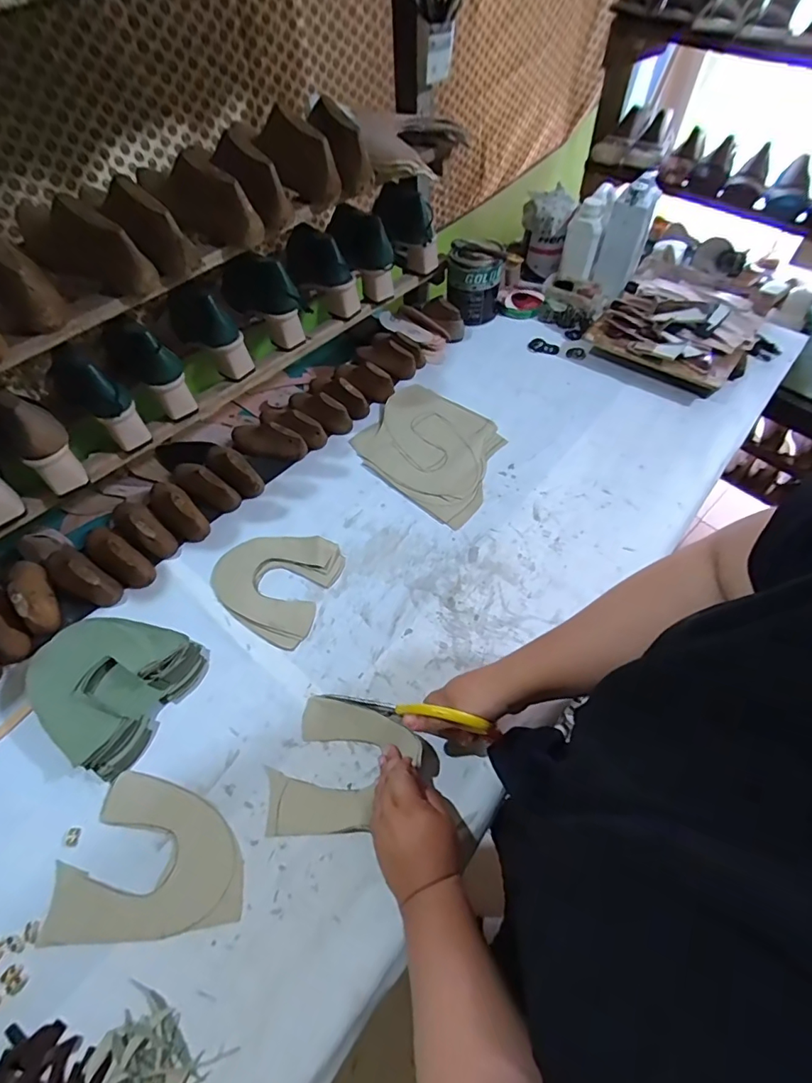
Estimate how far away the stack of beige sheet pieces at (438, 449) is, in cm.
84.4
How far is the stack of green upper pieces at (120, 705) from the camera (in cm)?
61.2
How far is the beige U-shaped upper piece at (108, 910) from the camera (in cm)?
52.8
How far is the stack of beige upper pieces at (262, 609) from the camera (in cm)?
71.1
